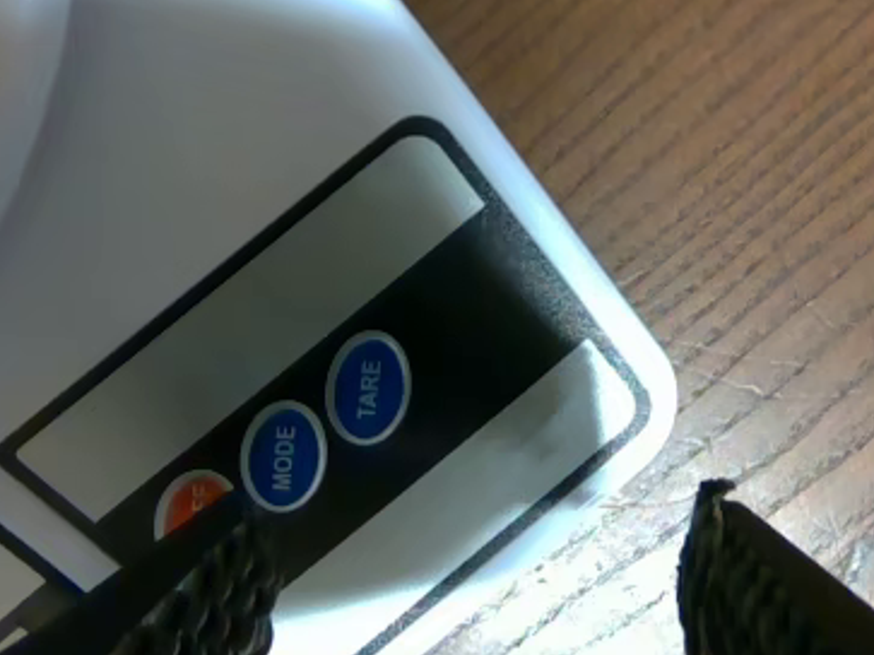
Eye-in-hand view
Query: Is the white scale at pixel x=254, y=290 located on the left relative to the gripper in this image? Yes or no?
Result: Yes.
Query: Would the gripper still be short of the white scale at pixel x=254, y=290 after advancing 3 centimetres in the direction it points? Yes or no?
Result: No.
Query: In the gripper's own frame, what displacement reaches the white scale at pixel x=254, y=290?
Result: Left by 2.8 centimetres, then up by 2.7 centimetres, then forward by 1.5 centimetres.
